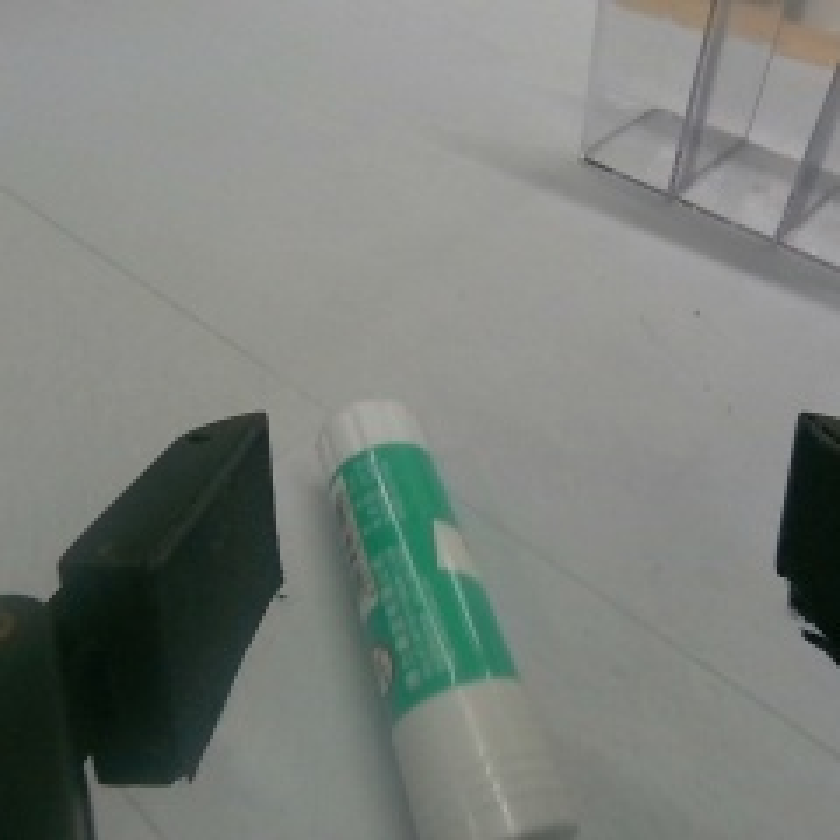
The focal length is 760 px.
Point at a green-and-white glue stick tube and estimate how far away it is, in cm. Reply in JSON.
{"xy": [484, 792], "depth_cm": 12.2}
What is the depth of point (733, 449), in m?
0.201
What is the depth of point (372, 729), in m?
0.153
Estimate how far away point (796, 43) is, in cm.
21.6
